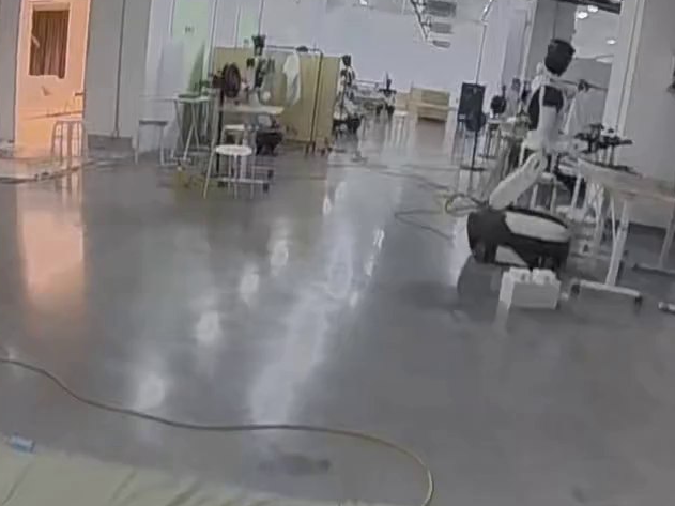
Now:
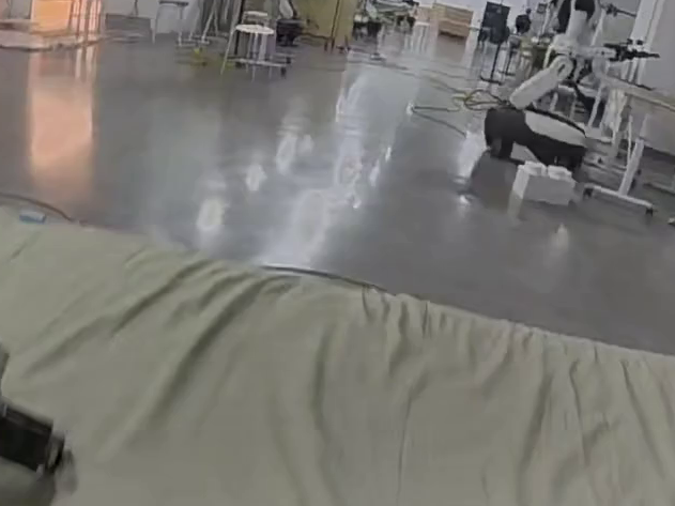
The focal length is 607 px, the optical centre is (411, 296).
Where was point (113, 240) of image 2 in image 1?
[102, 465]
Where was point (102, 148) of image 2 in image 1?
[94, 283]
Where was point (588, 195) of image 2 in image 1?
[575, 292]
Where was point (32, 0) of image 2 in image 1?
[15, 124]
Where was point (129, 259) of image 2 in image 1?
[119, 492]
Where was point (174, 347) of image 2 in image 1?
out of view
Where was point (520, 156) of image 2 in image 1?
[505, 259]
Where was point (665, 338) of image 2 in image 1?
[661, 443]
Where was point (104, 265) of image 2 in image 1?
[94, 505]
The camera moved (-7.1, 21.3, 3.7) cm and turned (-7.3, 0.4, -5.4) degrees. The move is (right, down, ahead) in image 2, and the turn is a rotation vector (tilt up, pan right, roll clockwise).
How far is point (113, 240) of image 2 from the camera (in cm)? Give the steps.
Same point in image 1: (102, 465)
Lens distortion: too large to triangulate
Estimated depth ~ 88.5 cm
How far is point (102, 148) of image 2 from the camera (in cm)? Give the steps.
Same point in image 1: (94, 283)
Lens distortion: too large to triangulate
Estimated depth ~ 272.3 cm
